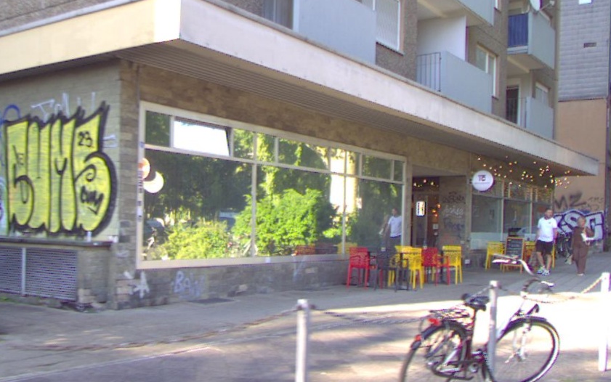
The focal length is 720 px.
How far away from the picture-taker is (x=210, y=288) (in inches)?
467

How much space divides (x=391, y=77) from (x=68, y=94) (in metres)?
6.41

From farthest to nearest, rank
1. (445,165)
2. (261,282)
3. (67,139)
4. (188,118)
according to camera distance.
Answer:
(445,165) → (261,282) → (188,118) → (67,139)

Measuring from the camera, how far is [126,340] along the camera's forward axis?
7497 millimetres

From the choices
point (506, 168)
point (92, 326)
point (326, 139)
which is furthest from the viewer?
point (506, 168)

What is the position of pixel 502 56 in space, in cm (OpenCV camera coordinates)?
(625, -421, 2546)

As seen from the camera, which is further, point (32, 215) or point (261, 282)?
point (261, 282)

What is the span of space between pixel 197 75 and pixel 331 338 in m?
5.06

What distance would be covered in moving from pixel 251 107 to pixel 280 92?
27.8 inches

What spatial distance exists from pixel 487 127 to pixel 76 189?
11879 millimetres

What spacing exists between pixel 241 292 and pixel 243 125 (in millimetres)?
2814

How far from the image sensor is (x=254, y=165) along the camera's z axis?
12.8 metres

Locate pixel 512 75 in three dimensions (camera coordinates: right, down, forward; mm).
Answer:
(7556, -4117, 29244)

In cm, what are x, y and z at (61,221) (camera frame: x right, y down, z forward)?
(-369, 44, 1054)

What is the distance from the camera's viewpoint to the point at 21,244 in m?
10.4

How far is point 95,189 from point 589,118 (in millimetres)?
38667

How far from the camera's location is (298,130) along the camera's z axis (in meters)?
14.2

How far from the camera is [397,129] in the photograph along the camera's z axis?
1814 centimetres

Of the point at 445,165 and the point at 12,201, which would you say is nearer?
the point at 12,201

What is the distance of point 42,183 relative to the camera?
429 inches

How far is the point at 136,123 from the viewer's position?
1030 cm

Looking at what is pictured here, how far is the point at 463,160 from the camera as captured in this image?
22.1m

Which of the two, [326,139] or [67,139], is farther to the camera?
[326,139]
